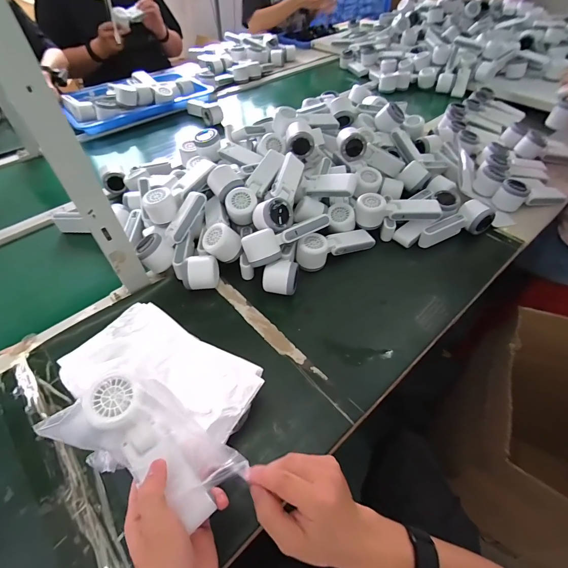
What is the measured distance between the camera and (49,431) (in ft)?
1.007

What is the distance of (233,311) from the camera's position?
0.560m

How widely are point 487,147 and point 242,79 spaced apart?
0.935 metres

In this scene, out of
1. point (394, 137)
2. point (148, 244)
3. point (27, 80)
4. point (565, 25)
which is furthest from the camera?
point (565, 25)

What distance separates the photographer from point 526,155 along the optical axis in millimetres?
843

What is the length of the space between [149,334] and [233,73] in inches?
47.39

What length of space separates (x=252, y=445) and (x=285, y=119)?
26.04 inches

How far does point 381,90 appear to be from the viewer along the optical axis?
1.165 m

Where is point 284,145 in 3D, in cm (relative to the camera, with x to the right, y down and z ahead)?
(0.2, -30.3, 71.0)

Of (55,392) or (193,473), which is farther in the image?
(55,392)

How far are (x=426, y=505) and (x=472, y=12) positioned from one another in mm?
1682

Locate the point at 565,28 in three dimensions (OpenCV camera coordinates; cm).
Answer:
(95.4, -86.6, 110.0)

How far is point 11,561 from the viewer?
1.163 feet

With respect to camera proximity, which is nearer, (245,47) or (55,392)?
(55,392)

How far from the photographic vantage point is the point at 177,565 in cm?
26.5

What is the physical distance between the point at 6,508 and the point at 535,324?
1034mm

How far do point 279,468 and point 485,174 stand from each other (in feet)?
2.544

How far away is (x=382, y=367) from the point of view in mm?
494

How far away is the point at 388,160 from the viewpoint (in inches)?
29.10

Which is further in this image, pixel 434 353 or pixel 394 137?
pixel 434 353

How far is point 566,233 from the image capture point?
31.54 inches

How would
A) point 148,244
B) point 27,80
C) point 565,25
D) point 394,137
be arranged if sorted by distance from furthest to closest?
point 565,25
point 394,137
point 148,244
point 27,80

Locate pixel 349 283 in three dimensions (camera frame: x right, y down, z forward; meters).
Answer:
(0.126, -0.001, 0.626)
